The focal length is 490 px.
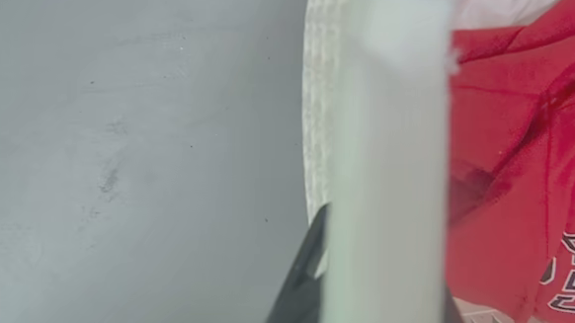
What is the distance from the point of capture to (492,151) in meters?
0.209

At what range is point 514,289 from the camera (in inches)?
8.42

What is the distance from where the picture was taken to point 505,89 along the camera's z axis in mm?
206

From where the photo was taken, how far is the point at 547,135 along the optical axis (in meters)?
0.198

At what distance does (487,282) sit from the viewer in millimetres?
215

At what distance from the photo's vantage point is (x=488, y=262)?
212 mm

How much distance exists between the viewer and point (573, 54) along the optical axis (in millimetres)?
195
